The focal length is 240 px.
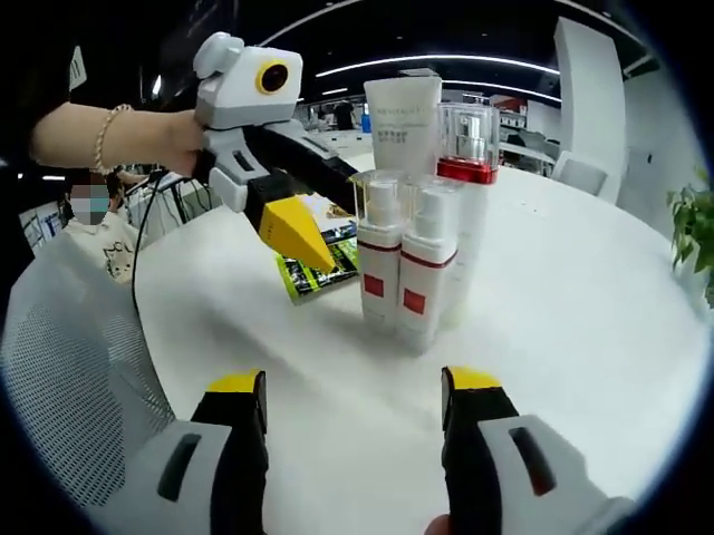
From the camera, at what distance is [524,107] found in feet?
11.60

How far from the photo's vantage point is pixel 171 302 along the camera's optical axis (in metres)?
0.24

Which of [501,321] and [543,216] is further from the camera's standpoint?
[543,216]

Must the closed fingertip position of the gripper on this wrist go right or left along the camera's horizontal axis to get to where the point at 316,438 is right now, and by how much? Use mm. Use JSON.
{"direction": "left", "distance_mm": 35}

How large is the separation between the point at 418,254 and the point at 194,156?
0.20 m

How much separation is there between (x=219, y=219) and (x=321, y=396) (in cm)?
48.2

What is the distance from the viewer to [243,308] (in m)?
0.23

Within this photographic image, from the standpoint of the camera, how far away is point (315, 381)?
0.16 meters

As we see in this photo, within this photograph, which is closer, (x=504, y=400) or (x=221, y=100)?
(x=504, y=400)

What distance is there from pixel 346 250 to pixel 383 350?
0.15 meters

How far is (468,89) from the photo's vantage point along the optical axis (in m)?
4.00

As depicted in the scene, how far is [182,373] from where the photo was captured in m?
0.16

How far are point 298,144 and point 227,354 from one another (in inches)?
7.36

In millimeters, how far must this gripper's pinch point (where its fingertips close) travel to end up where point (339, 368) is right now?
47

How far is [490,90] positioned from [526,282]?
20.949 feet

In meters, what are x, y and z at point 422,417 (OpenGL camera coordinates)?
(0.044, -0.097, -0.126)

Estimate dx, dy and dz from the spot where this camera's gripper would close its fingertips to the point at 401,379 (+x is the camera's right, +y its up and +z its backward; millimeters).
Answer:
(22, -24, -25)

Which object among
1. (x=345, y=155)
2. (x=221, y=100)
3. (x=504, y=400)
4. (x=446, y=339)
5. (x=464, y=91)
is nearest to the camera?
(x=504, y=400)

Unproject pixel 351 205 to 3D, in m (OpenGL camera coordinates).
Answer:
(-0.002, 0.045, -0.166)

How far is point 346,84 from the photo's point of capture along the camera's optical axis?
4389mm

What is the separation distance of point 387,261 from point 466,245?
56mm

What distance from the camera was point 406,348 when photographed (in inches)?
6.77

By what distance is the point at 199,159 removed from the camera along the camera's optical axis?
0.522 feet

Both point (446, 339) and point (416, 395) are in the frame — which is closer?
point (416, 395)

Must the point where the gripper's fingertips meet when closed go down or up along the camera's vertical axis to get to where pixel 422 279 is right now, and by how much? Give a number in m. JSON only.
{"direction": "up", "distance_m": 0.049}

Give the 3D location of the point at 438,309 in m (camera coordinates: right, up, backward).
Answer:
(0.054, -0.026, -0.143)

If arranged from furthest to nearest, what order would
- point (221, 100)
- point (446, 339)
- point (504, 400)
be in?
point (446, 339), point (221, 100), point (504, 400)
